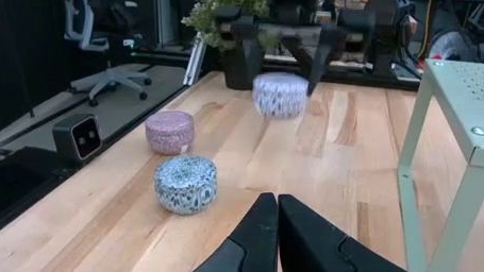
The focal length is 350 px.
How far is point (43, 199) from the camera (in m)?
0.363
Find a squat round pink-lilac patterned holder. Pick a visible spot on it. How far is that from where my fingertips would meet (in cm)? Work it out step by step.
Where the fingertips would meet: at (284, 215), depth ~ 10.9 cm
Squat round pink-lilac patterned holder: at (170, 128), depth ~ 42.8 cm
Ahead = object depth - fingertip depth = 42.8 - 10.9 = 31.9 cm
Right of the fingertips ~ -10.9 cm
Down from the fingertips ~ -5.3 cm
Total distance = sqrt(ahead**2 + right**2 + down**2) = sqrt(31.9**2 + (-10.9)**2 + (-5.3)**2) = 34.1 cm
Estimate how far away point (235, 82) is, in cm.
67.3
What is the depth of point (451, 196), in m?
0.386
